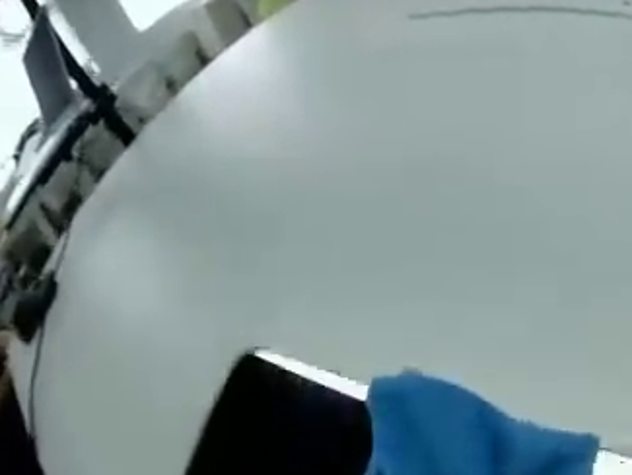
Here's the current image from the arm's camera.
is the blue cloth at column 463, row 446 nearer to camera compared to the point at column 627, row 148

Yes

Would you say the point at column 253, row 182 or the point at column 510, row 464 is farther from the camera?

The more distant is the point at column 253, row 182.

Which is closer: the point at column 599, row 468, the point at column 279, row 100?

Pretty sure it's the point at column 599, row 468.

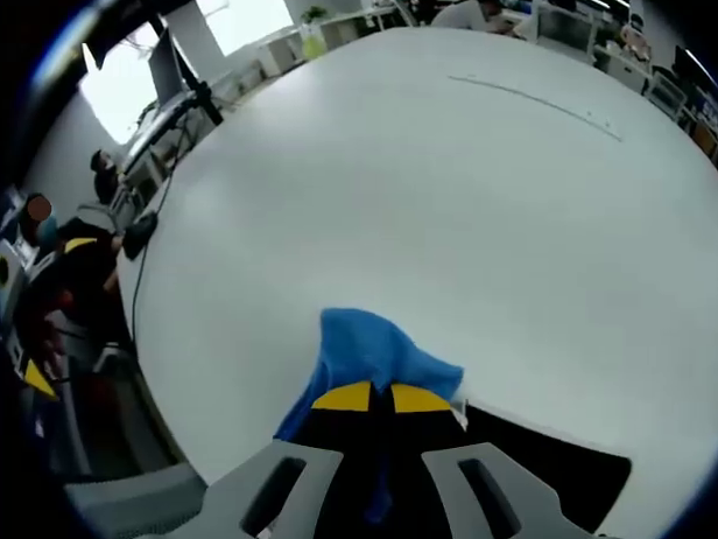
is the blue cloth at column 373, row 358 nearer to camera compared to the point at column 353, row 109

Yes

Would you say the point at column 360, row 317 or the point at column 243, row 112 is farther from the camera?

The more distant is the point at column 243, row 112.

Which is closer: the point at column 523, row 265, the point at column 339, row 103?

Pretty sure it's the point at column 523, row 265.

